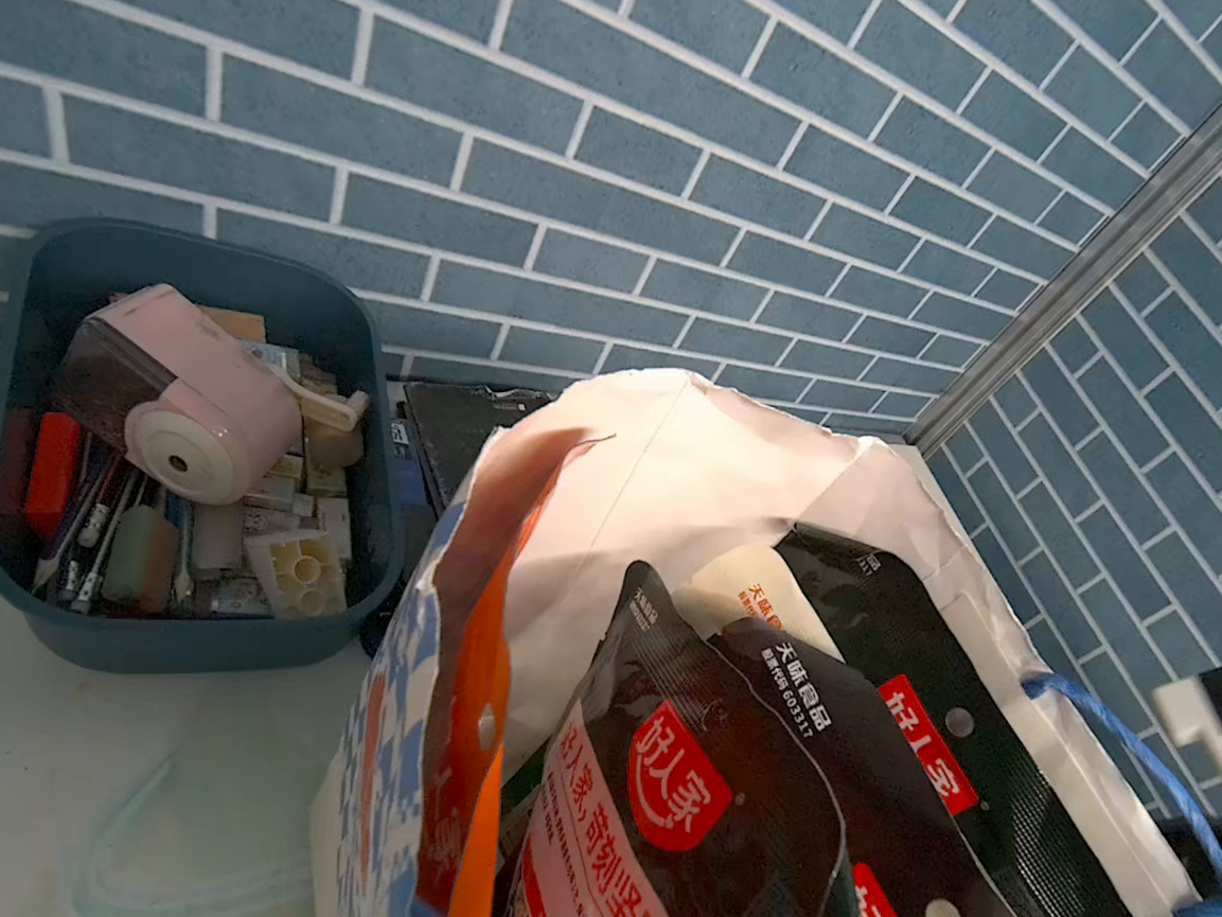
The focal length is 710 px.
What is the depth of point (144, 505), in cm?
35.7
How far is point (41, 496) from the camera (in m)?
0.334
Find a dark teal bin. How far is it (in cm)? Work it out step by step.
Position in the image: (89, 262)
Edges: (164, 671), (235, 246)
Span in pixels = sqrt((235 - 164)^2 + (671 - 246)^2) = 431 px
True span: about 23.7 cm
Depth = focal length * true span / span in pixels = 710 * 23.7 / 431 = 39.0 cm
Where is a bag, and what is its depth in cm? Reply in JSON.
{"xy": [654, 470], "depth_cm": 21.4}
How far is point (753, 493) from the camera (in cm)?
23.7
